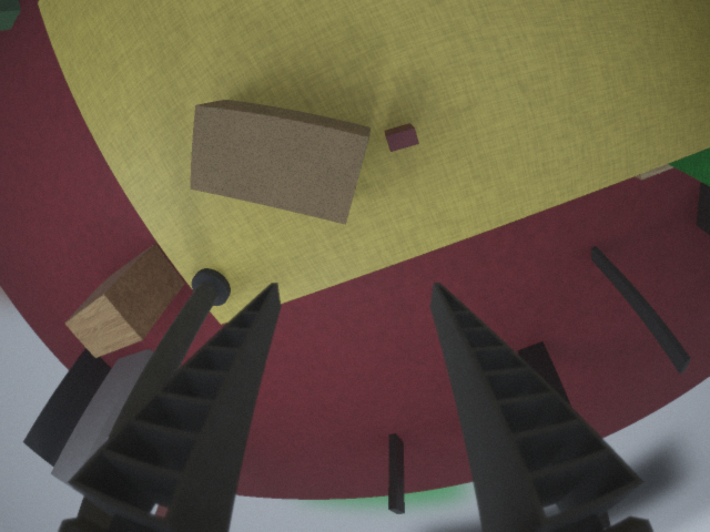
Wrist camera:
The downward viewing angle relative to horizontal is 57°.
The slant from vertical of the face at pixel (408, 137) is 90°.
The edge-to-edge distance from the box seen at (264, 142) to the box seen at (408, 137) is 21mm.
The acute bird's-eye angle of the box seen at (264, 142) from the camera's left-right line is 14°.
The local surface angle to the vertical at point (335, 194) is 90°.
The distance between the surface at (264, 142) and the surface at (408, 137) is 195mm.
